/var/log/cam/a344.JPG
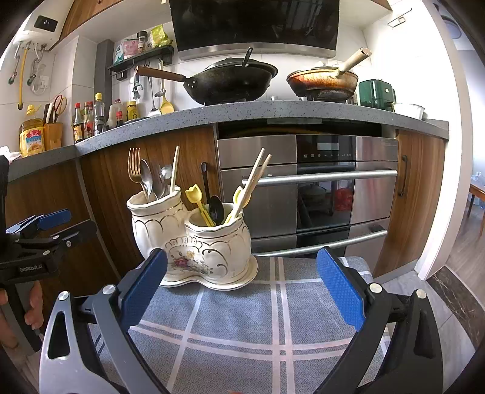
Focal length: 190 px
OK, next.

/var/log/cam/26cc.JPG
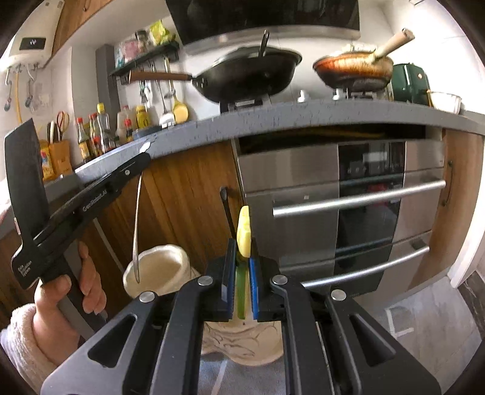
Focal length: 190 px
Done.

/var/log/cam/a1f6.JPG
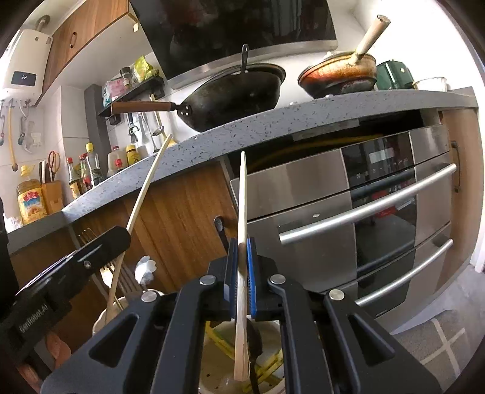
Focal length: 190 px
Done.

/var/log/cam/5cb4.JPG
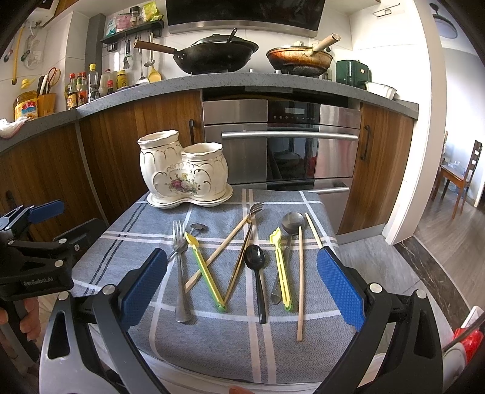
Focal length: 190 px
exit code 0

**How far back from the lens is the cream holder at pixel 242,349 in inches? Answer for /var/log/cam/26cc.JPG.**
5.6 inches

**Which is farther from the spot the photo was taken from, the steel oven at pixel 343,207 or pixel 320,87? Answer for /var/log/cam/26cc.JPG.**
Pixel 320,87

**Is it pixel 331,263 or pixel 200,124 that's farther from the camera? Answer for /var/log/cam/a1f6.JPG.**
Pixel 200,124

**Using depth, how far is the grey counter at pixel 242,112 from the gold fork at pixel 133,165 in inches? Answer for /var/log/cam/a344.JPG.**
10.3 inches

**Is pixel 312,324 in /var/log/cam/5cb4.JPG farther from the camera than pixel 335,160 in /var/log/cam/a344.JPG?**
No

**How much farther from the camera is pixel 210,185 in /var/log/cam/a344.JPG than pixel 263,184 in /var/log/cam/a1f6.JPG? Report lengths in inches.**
6.9 inches

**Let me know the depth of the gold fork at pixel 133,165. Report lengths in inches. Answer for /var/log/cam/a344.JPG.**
10.8 inches

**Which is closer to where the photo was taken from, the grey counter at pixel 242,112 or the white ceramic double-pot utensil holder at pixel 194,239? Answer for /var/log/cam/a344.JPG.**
The white ceramic double-pot utensil holder

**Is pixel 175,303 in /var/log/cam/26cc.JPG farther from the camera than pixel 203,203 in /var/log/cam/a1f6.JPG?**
No

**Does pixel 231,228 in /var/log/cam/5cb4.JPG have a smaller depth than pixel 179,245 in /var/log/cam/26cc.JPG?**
Yes

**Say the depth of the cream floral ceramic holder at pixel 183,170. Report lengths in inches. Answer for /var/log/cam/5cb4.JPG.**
12.9 inches

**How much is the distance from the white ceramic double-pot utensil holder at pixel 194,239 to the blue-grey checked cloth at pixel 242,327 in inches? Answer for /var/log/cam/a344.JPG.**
5.2 inches

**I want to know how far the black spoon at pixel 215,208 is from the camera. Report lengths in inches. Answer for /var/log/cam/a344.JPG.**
10.6 inches

